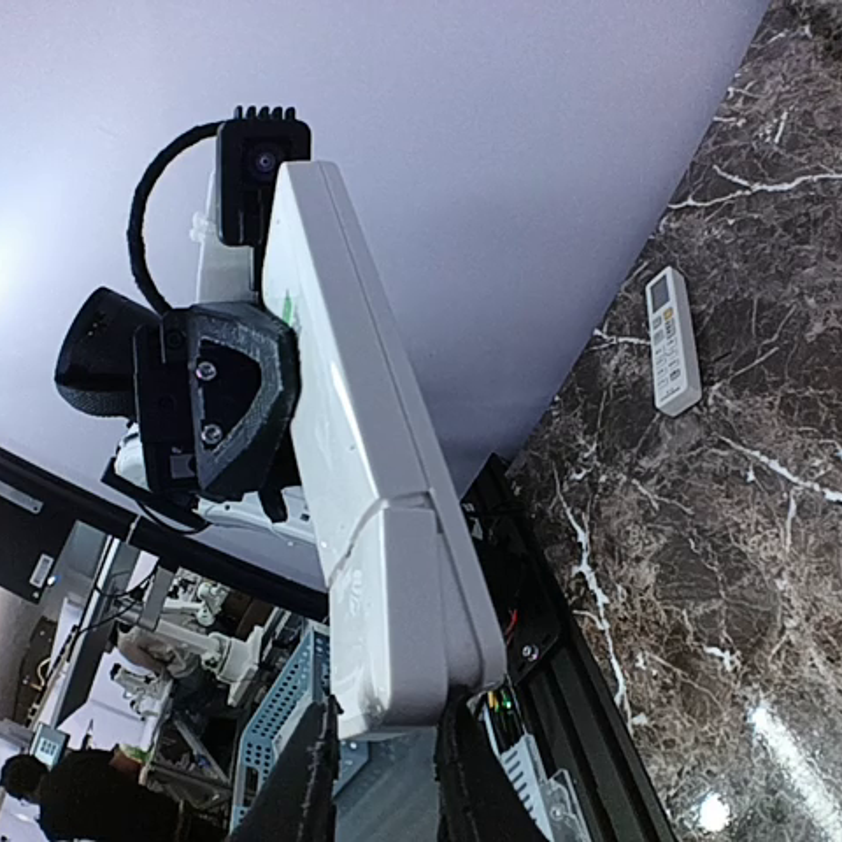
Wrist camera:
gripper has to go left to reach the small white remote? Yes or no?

no

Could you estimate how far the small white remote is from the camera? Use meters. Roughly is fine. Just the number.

0.43

